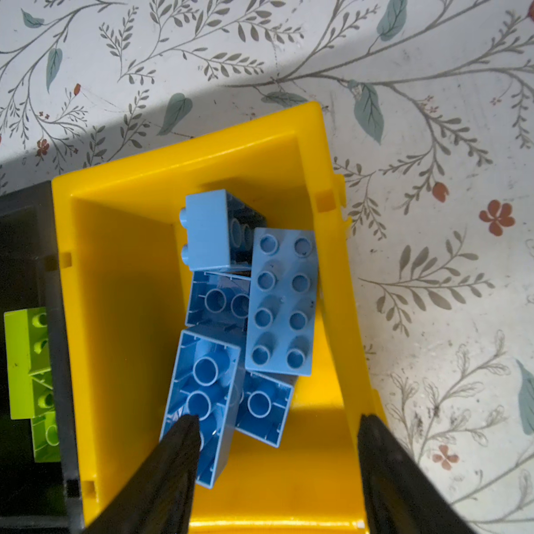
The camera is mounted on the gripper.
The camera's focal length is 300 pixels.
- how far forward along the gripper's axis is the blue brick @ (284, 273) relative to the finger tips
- Close to 6.2 cm.
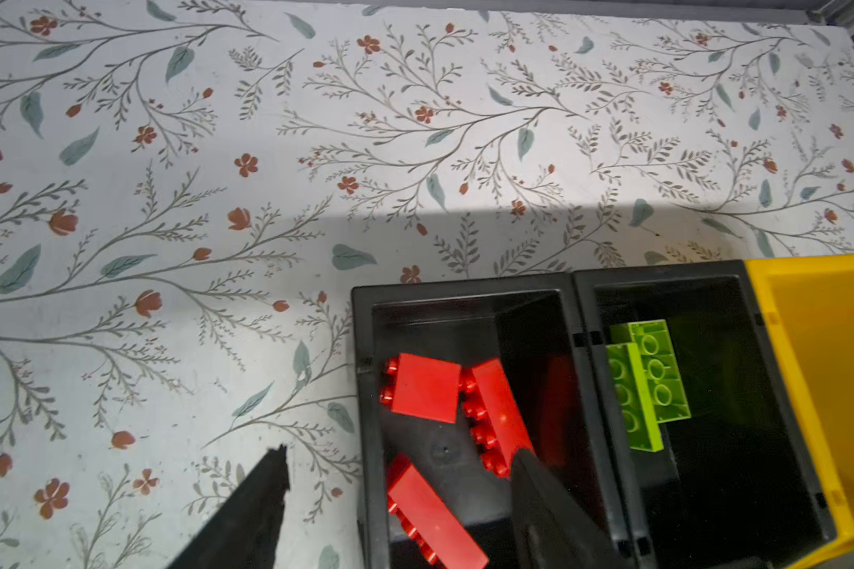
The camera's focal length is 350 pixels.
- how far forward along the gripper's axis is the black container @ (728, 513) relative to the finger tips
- Close to 7.0 cm.
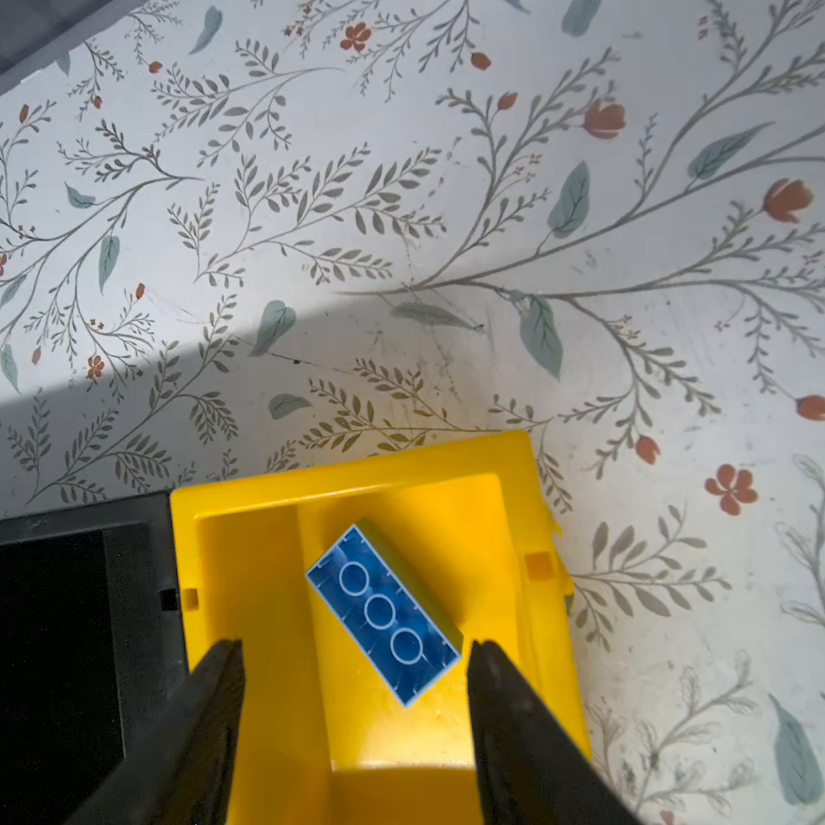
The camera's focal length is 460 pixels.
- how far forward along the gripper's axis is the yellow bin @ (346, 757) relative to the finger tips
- Close to 5.9 cm.
